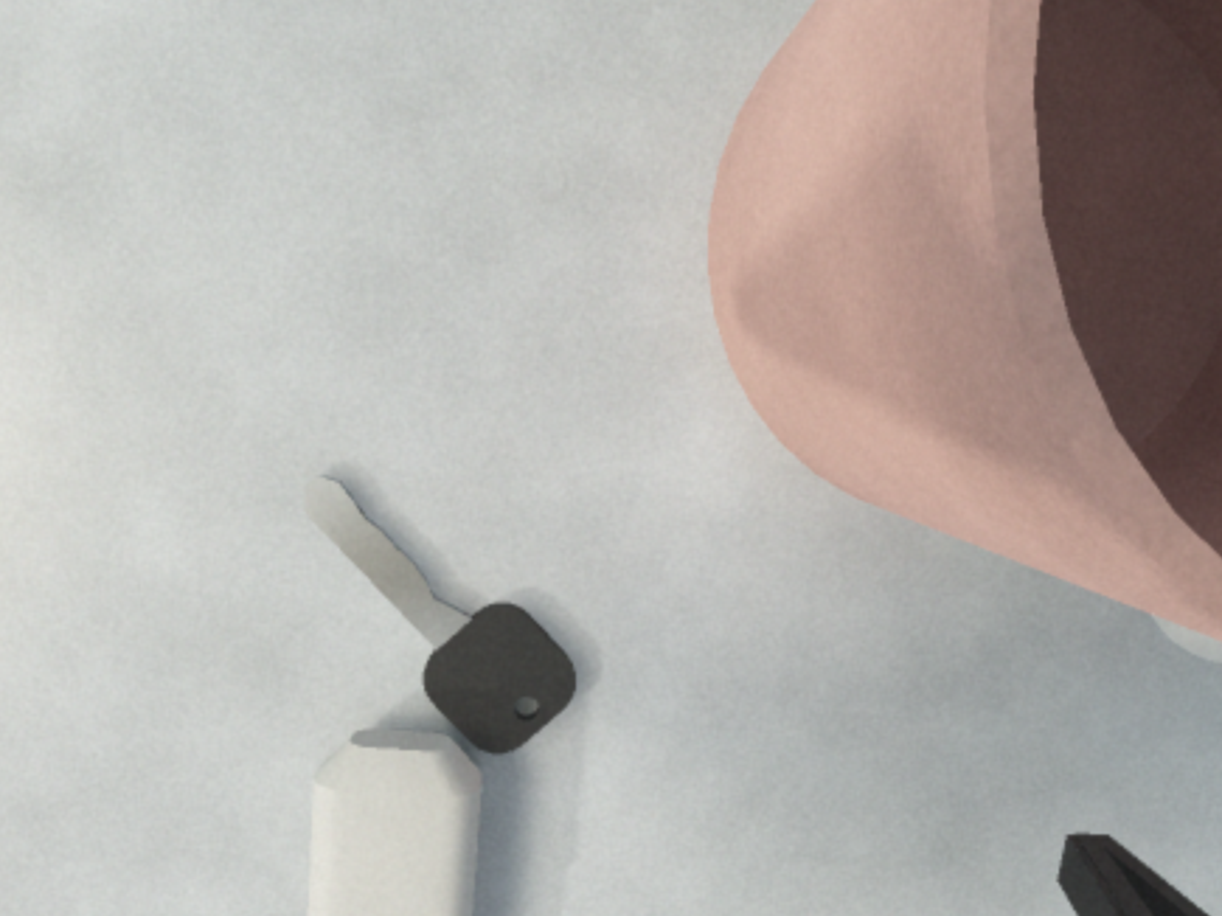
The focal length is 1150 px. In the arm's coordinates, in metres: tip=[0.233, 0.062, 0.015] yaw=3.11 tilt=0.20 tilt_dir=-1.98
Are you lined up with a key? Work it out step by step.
Key: at (462, 642)
Where the gripper would land: (515, 640)
Error right in the image ≈ -0.008 m
Error up in the image ≈ 0.000 m
Image right, in the arm's axes = (cos(yaw), sin(yaw)) = (cos(3.11), sin(3.11)) = (-1.000, 0.032)
Image up, in the arm's axes = (-sin(yaw), cos(yaw)) = (-0.032, -1.000)
Move = error right × image right + error up × image up = -0.008 × (-1.000, 0.032) + 0.000 × (-0.032, -1.000) = (0.008, 0.000) m
Target = tip + move = (0.233, 0.062) + (0.008, 0.000) = (0.241, 0.062) m
Distance to move = √(0.008² + 0.000²) = 0.008 m
Lined up (within 0.02 m)? 0.008 < 0.02, so yes
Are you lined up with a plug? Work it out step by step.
Plug: at (391, 878)
Where the gripper would land: (515, 640)
Error right in the image ≈ -0.018 m
Error up in the image ≈ -0.035 m
Image right, in the arm's axes = (cos(yaw), sin(yaw)) = (cos(3.11), sin(3.11)) = (-1.000, 0.032)
Image up, in the arm's axes = (-sin(yaw), cos(yaw)) = (-0.032, -1.000)
Move = error right × image right + error up × image up = -0.018 × (-1.000, 0.032) + (-0.035) × (-0.032, -1.000) = (0.019, 0.034) m
Target = tip + move = (0.233, 0.062) + (0.019, 0.034) = (0.252, 0.096) m
Distance to move = √(0.019² + 0.034²) = 0.039 m
Lined up (within 0.02 m)? 0.039 ≥ 0.02, so no
